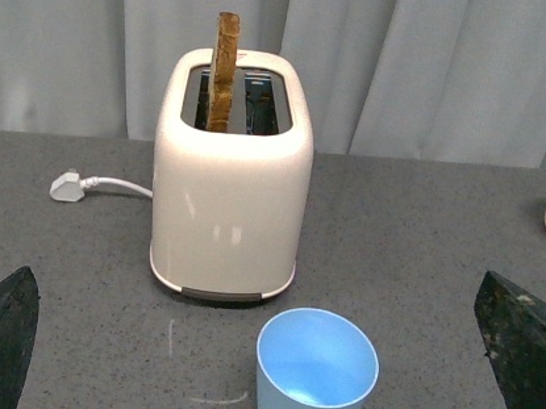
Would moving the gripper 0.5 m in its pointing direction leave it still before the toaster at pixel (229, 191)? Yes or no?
no

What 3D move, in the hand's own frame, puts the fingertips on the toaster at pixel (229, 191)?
right: 0.010 m; down: 0.137 m; forward: 0.275 m

